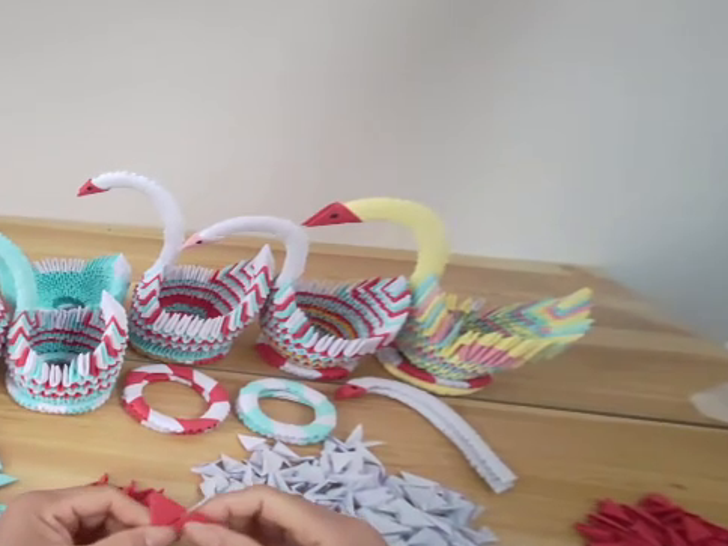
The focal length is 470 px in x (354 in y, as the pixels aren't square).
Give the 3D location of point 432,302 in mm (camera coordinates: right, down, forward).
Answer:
(54, 36, 523)

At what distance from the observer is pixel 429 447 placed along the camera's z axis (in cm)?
49.3

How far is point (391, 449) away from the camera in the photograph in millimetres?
477

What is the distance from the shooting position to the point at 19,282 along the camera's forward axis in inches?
11.41

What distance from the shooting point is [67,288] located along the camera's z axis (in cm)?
44.9

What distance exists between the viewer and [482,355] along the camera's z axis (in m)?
0.54

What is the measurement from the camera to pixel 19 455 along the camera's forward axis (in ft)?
0.93

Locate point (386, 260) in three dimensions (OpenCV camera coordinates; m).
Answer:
(0.025, -0.021, 0.740)

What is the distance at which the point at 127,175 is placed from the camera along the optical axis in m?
0.35

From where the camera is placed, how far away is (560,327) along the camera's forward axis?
58.0cm

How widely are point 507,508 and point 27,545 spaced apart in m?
0.38

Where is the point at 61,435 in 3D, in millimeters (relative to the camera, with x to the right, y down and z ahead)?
(-211, 171, 319)

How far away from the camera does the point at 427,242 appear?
516mm
